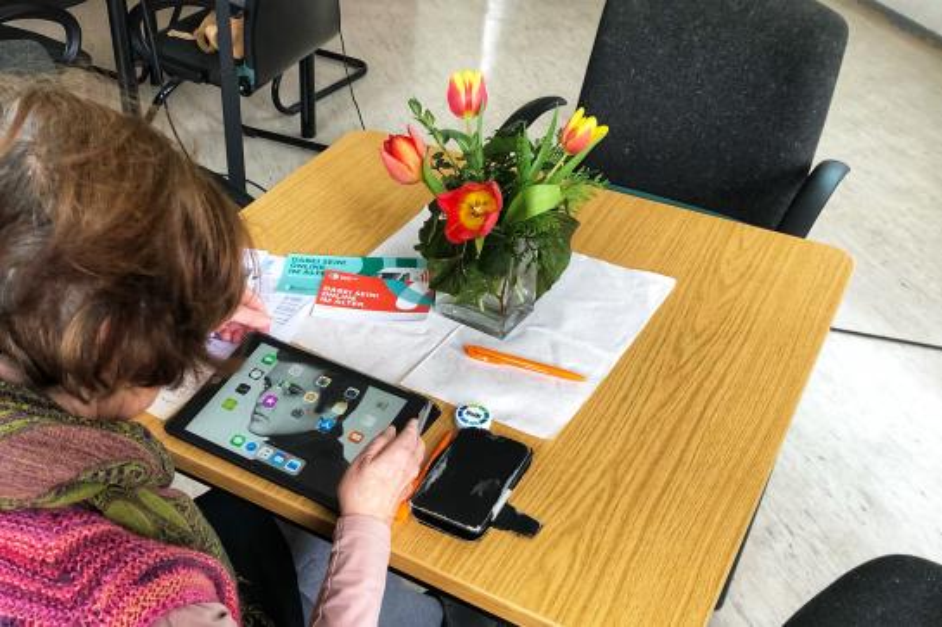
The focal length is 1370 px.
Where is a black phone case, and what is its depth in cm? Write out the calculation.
Position in the image: (471, 482)
Opposite edges: (429, 525), (514, 441)
Size in pixels = sqrt((514 - 429)^2 + (525 - 441)^2) = 120 px
Physical size ≈ 12.3 cm
Distance = focal length * physical size / size in pixels = 1370 * 12.3 / 120 = 140.4 cm
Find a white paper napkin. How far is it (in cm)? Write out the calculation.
Position in the image: (547, 335)
Opposite edges: (298, 342), (647, 322)
Size in pixels = sqrt((647 - 298)^2 + (342 - 322)^2) = 350 px
Physical size ≈ 40.8 cm
Distance = focal length * physical size / size in pixels = 1370 * 40.8 / 350 = 159.7 cm
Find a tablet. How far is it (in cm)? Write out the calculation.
Position in the image: (294, 417)
Opposite edges: (177, 413), (432, 420)
Size in pixels = sqrt((432 - 177)^2 + (420 - 413)^2) = 255 px
Physical size ≈ 27.5 cm
Distance = focal length * physical size / size in pixels = 1370 * 27.5 / 255 = 147.7 cm
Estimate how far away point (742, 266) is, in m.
1.76
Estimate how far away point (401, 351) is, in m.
1.58
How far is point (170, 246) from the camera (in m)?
1.15
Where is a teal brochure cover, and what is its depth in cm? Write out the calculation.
Position in the image: (367, 266)
Opposite edges: (282, 275), (424, 263)
Size in pixels = sqrt((424 - 282)^2 + (275 - 263)^2) = 143 px
Physical size ≈ 17.7 cm
Distance = focal length * physical size / size in pixels = 1370 * 17.7 / 143 = 169.6 cm
